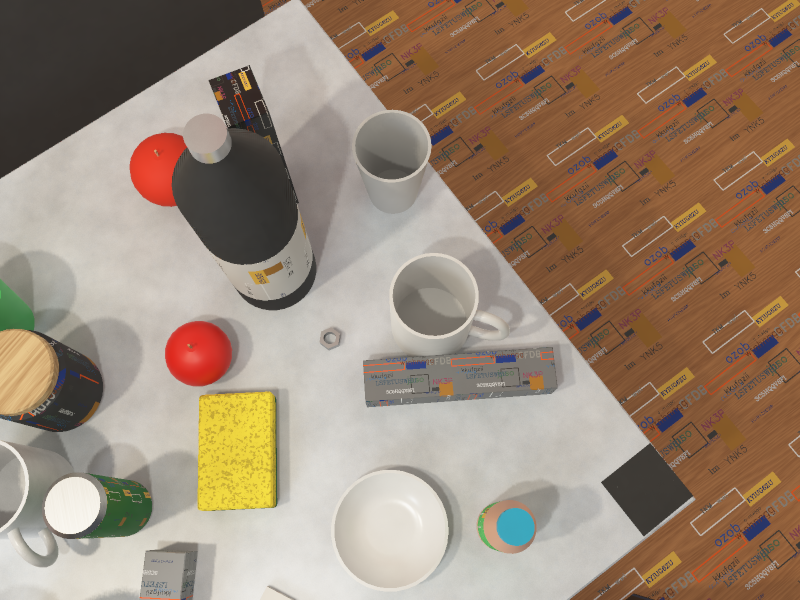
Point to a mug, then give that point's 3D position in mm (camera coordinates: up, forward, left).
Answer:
[437, 307], at (-8, 845, -38)

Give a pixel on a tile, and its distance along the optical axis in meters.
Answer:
(647, 489), 0.798 meters

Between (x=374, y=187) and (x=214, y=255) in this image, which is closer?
(x=214, y=255)

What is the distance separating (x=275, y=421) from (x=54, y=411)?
20.2 cm

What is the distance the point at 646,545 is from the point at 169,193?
1046 mm

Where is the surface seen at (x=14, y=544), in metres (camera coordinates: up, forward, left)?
(-0.207, 0.698, 0.327)

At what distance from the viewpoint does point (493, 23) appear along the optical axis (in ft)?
5.61

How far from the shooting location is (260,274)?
2.393 feet

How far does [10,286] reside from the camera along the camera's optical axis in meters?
0.86

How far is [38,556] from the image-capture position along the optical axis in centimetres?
71.1

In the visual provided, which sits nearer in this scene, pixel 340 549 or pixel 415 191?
pixel 340 549

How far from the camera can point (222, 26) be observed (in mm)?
1159

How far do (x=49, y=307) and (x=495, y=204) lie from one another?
3.124 feet

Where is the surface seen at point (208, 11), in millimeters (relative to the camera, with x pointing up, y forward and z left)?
(390, 1114, 259)

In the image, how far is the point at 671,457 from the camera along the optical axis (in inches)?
58.14

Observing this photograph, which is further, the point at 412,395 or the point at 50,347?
the point at 412,395

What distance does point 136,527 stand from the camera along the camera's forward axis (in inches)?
30.22

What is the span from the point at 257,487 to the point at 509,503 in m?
0.24

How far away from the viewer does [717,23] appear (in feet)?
5.61
